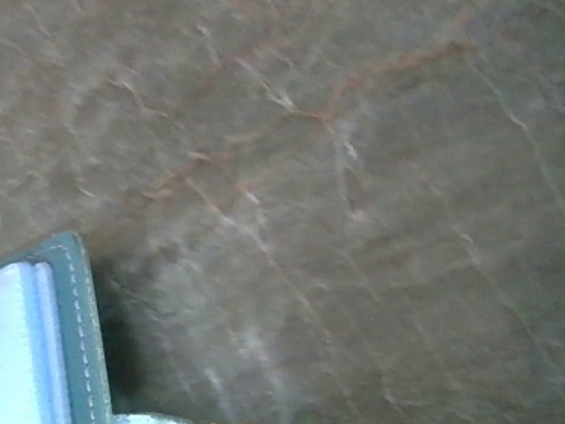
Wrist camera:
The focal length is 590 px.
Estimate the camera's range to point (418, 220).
4.6 inches
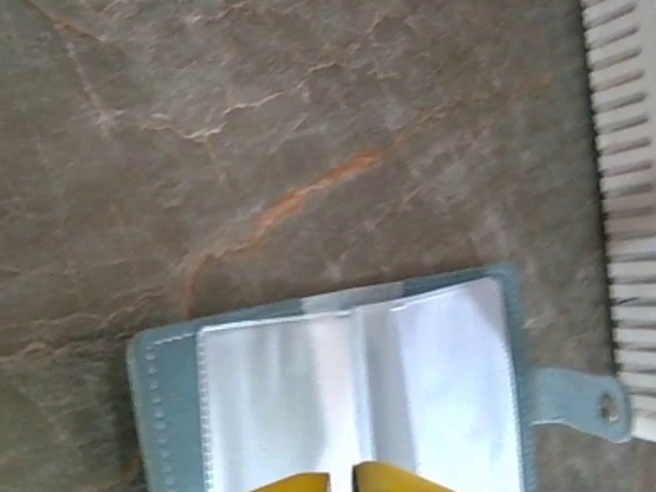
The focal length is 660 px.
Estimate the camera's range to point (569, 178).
11.2 inches
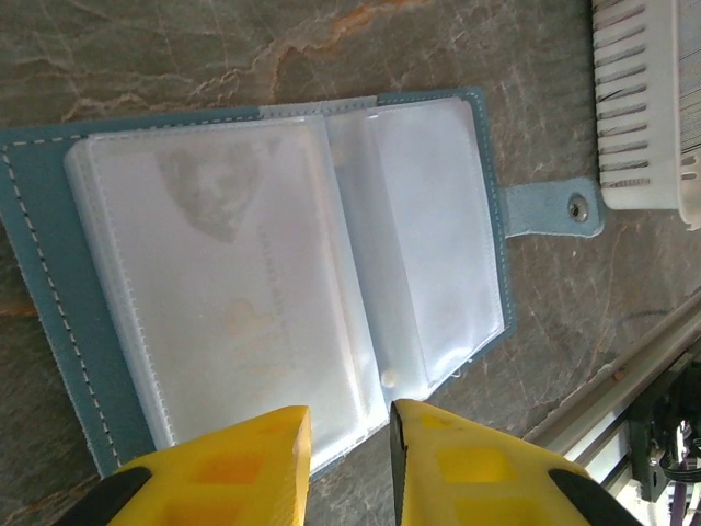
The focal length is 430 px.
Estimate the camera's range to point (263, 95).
4.6 inches
